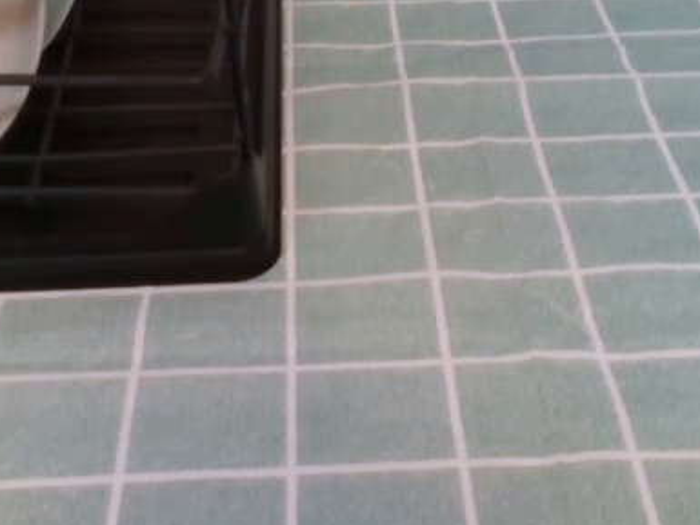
Q: Between the spot at <220, 146> and the spot at <113, 22>, what's the distance? Answer in cm. Roughly is fine. Return JSON.
A: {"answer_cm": 12}
Q: What's the depth of the spot at <46, 400> in this frame? Answer in cm. Roughly is fine. Return JSON.
A: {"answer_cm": 32}
Q: In three-dimensional space, how far apart are the spot at <648, 204> and the rack near <188, 226>? Answer in cm. Roughly is fine. Return JSON.
A: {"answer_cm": 16}
Q: What depth would a depth sensor at the camera report for the rack near <188, 226>? Answer in cm. Roughly is fine. Return JSON.
A: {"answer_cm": 36}
Q: Camera-to-spot at <220, 146> range? Answer in cm. Roughly is fine. Return JSON.
A: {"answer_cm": 38}
